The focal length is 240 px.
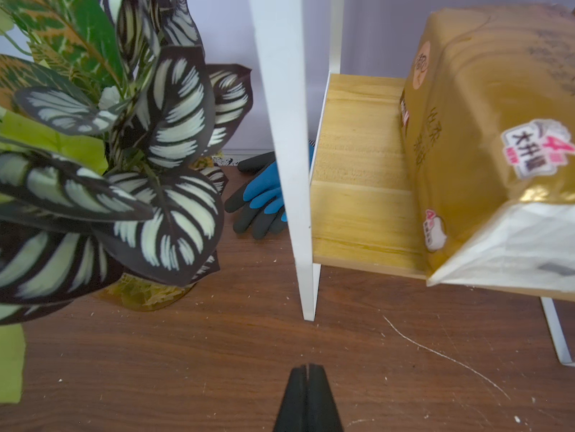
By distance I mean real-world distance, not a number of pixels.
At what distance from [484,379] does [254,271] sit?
283 millimetres

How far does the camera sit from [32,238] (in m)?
0.088

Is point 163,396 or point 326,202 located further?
point 163,396

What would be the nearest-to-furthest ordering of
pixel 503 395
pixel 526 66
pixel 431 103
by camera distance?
1. pixel 526 66
2. pixel 431 103
3. pixel 503 395

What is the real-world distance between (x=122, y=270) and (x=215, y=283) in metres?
0.206

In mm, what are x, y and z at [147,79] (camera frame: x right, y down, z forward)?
(-65, -59, 121)

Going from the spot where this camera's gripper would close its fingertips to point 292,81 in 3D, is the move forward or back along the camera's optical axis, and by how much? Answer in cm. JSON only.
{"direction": "back", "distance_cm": 1.9}

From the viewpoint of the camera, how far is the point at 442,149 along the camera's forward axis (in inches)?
5.16

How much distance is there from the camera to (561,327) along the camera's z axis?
25.7 centimetres

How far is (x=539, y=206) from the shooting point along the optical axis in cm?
8.1

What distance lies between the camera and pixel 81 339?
0.291m

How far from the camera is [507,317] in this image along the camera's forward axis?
0.879ft

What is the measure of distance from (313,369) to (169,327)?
26.4 centimetres

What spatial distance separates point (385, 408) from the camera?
0.759 feet

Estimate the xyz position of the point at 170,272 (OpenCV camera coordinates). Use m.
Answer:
(-0.051, 0.024, 0.109)

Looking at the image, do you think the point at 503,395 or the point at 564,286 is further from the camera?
the point at 503,395

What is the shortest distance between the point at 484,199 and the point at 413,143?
92mm

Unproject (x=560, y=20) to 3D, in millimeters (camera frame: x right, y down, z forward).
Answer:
(156, -104, 139)

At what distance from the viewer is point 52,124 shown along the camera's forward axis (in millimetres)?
106

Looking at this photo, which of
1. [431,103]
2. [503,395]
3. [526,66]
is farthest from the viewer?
[503,395]

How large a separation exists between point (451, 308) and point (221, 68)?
1.078 ft

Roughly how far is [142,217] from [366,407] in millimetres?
266

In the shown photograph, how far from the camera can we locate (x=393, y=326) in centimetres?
27.2

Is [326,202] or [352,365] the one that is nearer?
[326,202]

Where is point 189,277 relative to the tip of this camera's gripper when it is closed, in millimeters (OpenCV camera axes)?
(-50, -30, 22)

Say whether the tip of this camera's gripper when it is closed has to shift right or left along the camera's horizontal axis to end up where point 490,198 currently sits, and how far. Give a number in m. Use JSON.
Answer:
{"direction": "right", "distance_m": 0.074}

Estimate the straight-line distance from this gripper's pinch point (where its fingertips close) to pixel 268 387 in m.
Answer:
0.197
